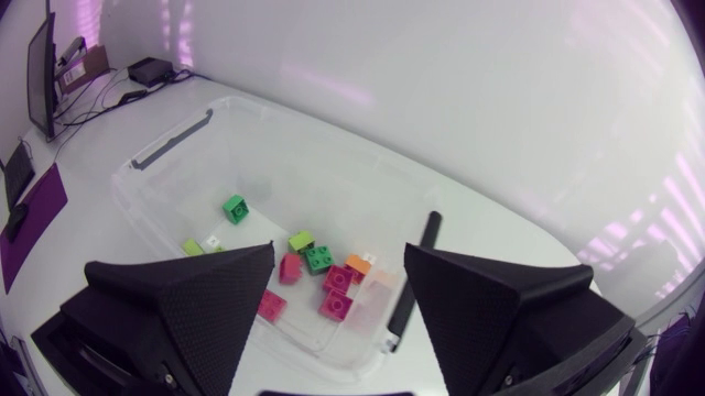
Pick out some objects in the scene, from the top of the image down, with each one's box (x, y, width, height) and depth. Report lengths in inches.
small black box: [128, 57, 46, 31]; 23.9 in
clear plastic bin: [112, 97, 322, 285]; 13.3 in
lime green toy brick: [223, 195, 26, 29]; 13.6 in
lime green toy brick: [289, 230, 26, 24]; 12.6 in
lime green toy brick: [182, 239, 23, 17]; 11.2 in
green toy brick: [305, 246, 29, 29]; 12.5 in
red toy brick: [280, 253, 22, 32]; 11.8 in
orange toy brick: [345, 254, 26, 31]; 12.1 in
red toy brick: [323, 265, 32, 30]; 12.0 in
red toy brick: [318, 289, 34, 32]; 11.1 in
red toy brick: [258, 290, 28, 33]; 10.4 in

